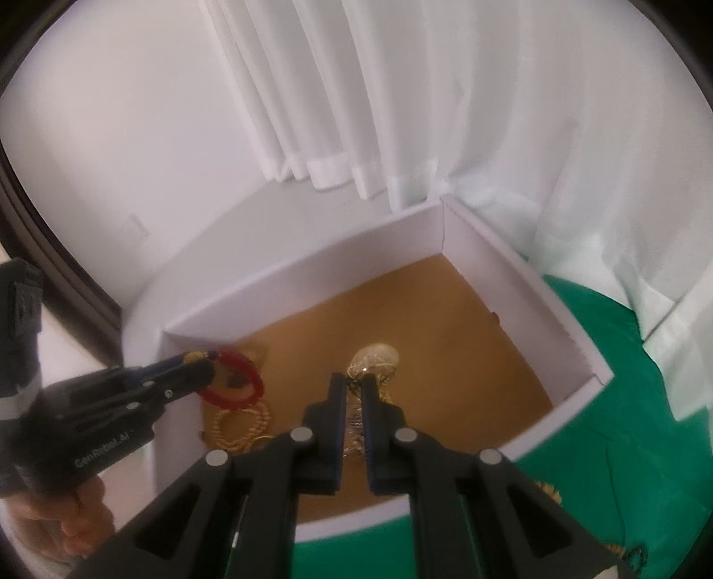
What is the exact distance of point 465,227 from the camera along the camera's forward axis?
31.9 cm

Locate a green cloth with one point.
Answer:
(624, 401)

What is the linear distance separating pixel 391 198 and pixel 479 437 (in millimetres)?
449

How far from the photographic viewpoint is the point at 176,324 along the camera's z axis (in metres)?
0.345

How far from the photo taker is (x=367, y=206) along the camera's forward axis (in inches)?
22.75

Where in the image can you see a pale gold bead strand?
[241, 423]

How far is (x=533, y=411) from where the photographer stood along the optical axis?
246mm

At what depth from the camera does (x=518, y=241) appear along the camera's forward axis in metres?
0.358

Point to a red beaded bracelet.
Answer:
(236, 379)

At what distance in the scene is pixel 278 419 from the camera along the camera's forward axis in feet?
1.057

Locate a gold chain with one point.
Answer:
(373, 359)

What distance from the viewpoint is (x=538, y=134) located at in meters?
0.231

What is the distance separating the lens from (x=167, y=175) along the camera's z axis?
0.580 metres

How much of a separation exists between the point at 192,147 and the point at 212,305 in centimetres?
57.9

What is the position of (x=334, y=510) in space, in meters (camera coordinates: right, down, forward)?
(-0.020, 0.225, 0.240)

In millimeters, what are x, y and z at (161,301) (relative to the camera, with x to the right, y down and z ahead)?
(-493, -14, 582)

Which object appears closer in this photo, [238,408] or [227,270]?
[238,408]

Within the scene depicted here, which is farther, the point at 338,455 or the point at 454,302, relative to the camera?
the point at 454,302

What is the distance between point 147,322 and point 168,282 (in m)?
0.132

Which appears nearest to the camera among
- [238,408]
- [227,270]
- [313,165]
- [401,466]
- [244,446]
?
[401,466]

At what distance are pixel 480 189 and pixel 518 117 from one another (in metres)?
0.144
